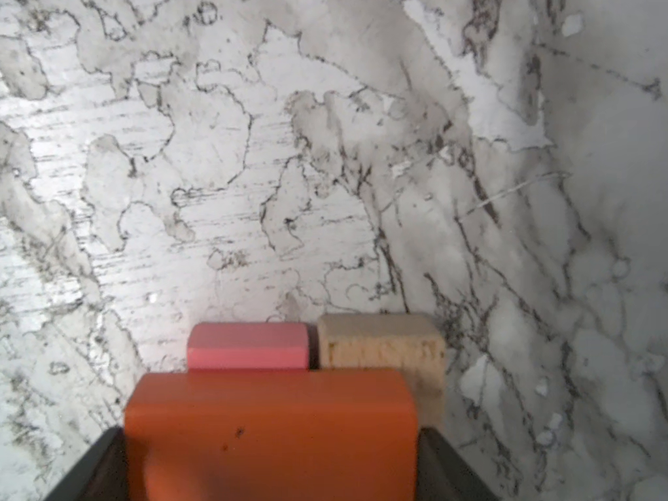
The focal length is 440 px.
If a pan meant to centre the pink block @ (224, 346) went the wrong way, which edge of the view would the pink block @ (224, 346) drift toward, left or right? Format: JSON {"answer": "left"}
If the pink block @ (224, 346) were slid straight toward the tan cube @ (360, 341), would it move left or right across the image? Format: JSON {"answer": "right"}
